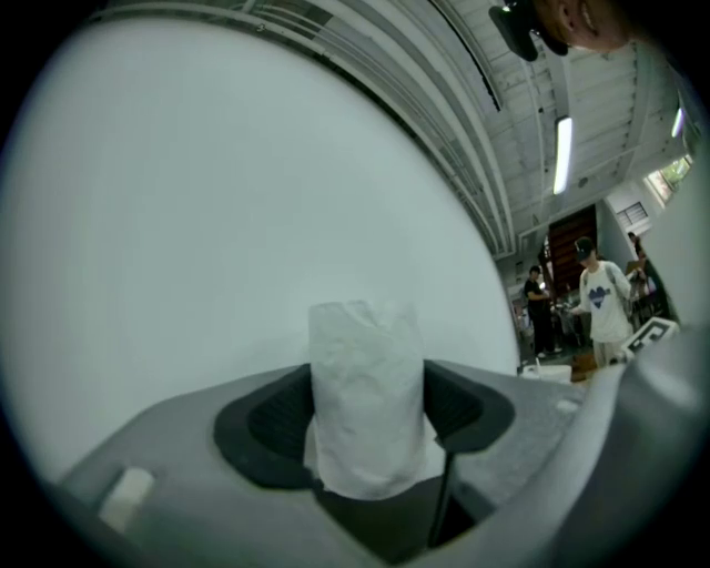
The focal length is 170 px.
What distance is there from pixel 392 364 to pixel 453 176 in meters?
1.895

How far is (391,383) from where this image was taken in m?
0.095

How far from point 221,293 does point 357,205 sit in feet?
0.647

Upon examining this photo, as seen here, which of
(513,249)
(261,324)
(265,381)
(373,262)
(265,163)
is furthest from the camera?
(513,249)

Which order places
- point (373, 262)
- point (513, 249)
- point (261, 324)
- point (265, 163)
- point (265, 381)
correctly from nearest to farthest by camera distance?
point (265, 381), point (261, 324), point (265, 163), point (373, 262), point (513, 249)

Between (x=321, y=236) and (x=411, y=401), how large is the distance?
0.162 metres

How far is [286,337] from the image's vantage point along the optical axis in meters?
0.116

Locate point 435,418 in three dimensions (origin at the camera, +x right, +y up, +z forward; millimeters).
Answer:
(49, -87, 84)

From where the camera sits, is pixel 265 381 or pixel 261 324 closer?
pixel 265 381

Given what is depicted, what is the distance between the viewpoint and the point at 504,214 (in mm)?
1937

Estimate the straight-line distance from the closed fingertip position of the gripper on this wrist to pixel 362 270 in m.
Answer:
0.110

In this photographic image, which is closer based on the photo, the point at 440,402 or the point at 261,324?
the point at 440,402

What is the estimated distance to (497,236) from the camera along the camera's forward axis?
2459 mm

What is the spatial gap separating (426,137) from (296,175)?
144.7 centimetres

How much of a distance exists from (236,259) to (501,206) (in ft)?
9.437

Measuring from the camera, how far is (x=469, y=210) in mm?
1945

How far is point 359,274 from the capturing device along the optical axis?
0.192 m

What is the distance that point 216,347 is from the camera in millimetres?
83

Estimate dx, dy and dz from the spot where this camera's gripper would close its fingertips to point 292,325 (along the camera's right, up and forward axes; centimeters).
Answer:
(-6.0, 2.0, 1.3)

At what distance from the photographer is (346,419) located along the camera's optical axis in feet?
0.293

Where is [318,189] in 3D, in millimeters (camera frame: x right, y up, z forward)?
(-47, 110, 180)

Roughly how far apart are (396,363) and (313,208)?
165 millimetres

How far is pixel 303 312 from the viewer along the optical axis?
5.25 inches

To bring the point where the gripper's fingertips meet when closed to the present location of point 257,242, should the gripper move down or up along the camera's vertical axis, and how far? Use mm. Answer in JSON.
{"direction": "up", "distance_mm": 85}

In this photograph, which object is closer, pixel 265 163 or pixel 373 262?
pixel 265 163

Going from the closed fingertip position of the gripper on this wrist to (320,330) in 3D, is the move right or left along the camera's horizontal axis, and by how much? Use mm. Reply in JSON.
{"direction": "left", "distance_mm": 33}

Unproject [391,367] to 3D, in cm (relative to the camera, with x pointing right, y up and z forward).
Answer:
(2.0, -5.4, 9.7)
